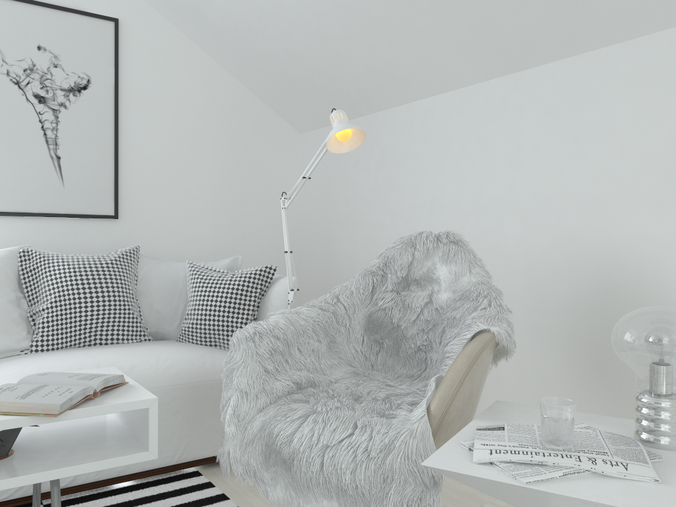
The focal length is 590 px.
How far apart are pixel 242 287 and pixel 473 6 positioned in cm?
149

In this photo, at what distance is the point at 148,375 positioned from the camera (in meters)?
2.24

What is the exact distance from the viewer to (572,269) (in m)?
2.19

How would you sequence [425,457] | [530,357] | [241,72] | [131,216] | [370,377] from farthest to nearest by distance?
[241,72]
[131,216]
[530,357]
[370,377]
[425,457]

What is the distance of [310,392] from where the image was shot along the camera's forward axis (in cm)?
170

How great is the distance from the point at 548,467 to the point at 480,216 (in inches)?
64.3

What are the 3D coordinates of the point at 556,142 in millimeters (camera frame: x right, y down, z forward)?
(839, -424, 2243)

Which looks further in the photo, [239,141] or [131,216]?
[239,141]

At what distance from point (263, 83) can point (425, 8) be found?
4.49ft

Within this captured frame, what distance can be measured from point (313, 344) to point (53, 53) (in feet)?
7.16

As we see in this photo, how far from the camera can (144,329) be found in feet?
8.81

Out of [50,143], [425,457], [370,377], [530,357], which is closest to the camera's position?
[425,457]

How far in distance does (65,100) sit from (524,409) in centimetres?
269

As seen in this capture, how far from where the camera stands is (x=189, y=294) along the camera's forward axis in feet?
8.87

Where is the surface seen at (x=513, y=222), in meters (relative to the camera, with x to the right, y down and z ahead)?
(0.72, -0.13, 2.41)

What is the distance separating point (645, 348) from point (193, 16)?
2.84m

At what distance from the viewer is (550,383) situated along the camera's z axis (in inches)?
89.3

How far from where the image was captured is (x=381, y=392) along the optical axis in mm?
1638

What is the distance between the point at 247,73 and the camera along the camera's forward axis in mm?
3417

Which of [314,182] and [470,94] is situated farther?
[314,182]

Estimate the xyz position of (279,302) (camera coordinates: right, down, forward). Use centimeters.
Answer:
(-26, 22, 260)

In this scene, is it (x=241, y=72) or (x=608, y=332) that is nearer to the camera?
(x=608, y=332)

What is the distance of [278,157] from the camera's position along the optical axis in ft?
12.2
